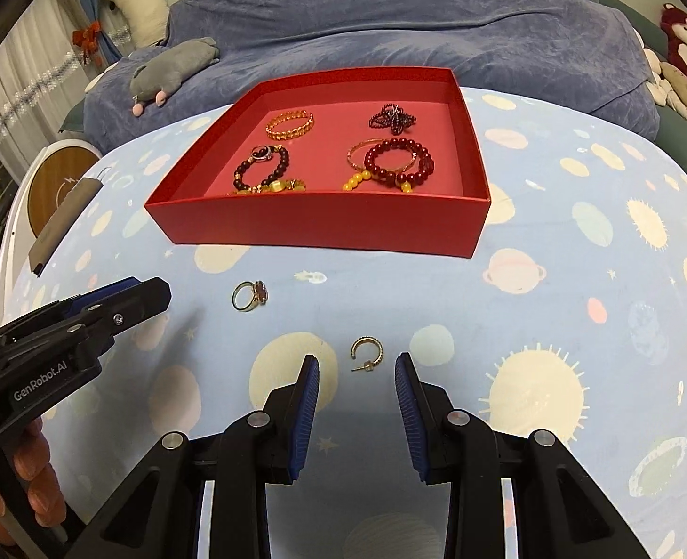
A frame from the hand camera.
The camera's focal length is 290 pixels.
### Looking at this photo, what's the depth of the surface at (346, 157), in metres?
0.249 metres

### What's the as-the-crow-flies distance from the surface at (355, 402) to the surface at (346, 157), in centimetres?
20.5 centimetres

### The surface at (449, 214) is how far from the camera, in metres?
0.144 metres

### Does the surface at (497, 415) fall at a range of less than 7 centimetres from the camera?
no

